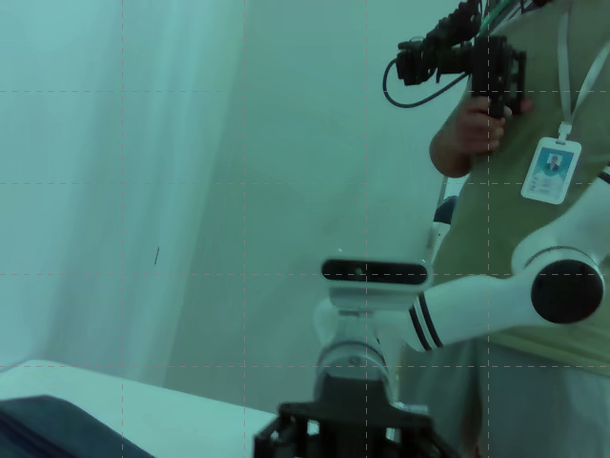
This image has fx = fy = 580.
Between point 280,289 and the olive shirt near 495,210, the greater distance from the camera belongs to point 280,289.
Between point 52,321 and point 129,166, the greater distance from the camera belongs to point 129,166.
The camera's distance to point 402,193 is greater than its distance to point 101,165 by 0.81 metres.
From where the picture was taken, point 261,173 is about 1.73 metres away.
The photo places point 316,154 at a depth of 1.73 metres.
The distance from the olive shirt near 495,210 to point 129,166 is 0.64 metres.
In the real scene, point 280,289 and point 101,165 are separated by 0.88 metres, point to point.
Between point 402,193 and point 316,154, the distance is 0.29 metres.
